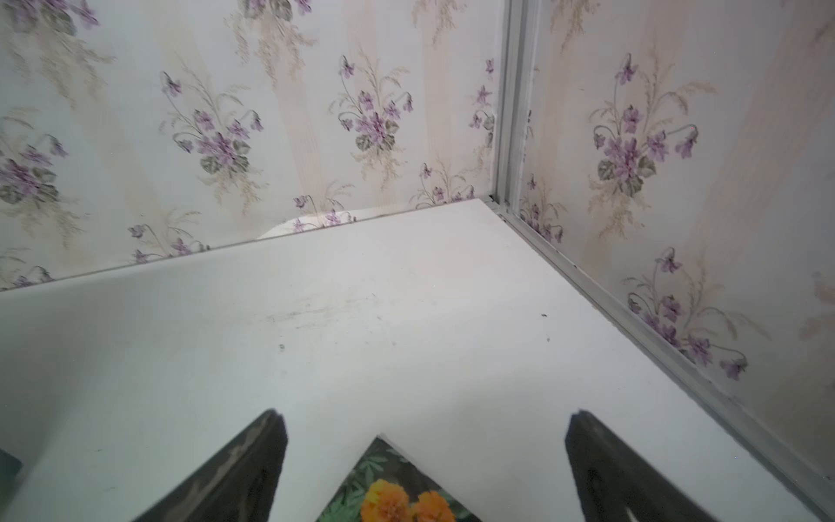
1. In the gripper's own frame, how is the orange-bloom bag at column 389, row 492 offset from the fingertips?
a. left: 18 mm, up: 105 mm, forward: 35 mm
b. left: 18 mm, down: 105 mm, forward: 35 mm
b. left: 18 mm, down: 105 mm, forward: 35 mm
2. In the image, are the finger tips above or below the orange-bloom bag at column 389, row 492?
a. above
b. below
a. above
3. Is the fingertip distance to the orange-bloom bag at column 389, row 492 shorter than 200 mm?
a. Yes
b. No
a. Yes
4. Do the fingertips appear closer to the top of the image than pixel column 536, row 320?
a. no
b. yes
a. no
